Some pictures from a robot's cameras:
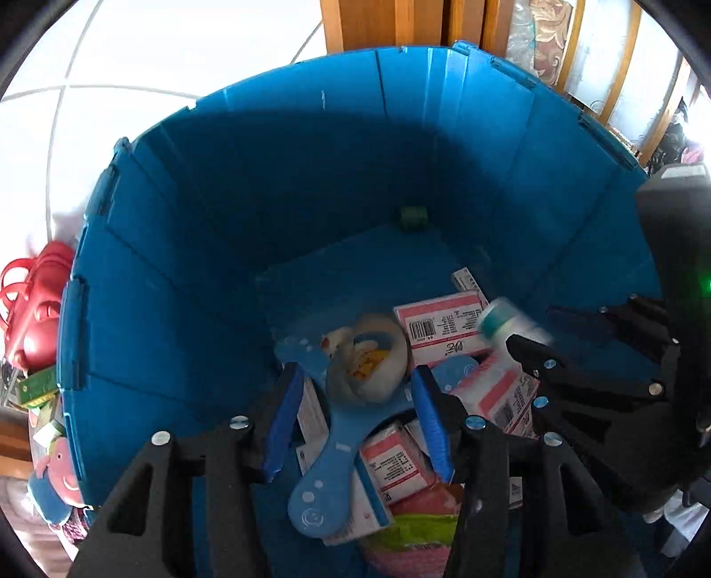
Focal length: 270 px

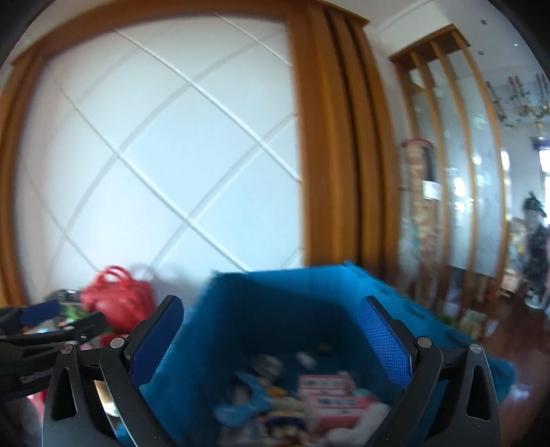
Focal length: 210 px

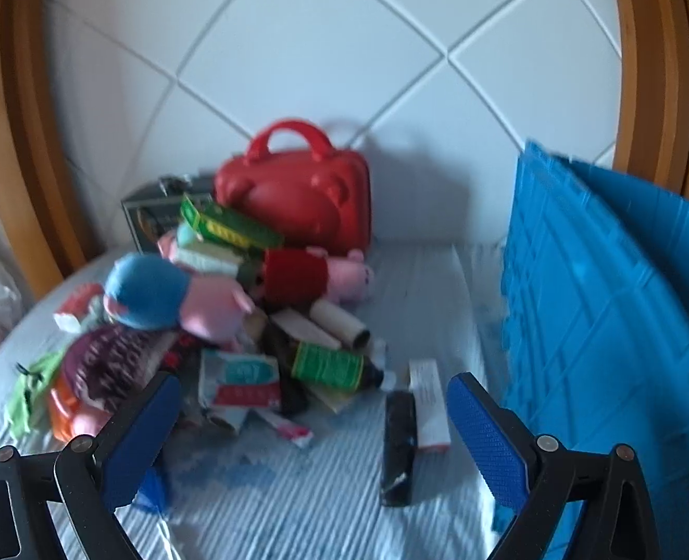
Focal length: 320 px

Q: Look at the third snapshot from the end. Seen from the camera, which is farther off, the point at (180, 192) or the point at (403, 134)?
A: The point at (403, 134).
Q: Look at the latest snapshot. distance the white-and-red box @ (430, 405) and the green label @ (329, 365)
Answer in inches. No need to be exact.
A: 5 inches.
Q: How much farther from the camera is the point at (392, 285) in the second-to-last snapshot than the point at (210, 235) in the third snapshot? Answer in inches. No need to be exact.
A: 16 inches.
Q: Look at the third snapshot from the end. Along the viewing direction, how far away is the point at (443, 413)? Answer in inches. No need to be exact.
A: 3 inches.
